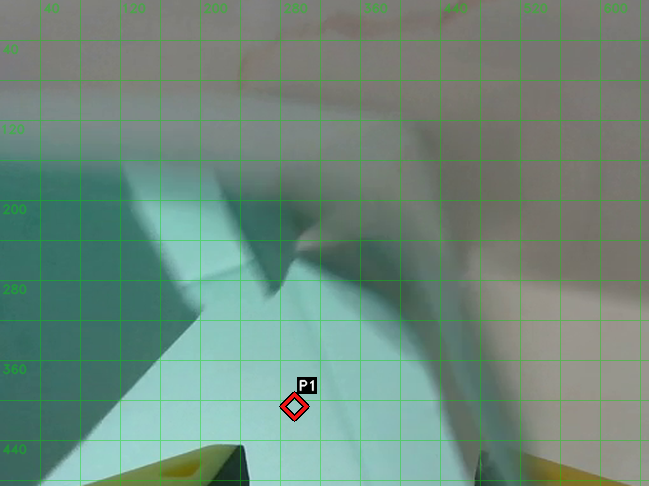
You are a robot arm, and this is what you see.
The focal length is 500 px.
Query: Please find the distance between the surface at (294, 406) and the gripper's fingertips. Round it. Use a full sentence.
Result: From the end effector fingertips to the surface at (294, 406) it is 2 in.
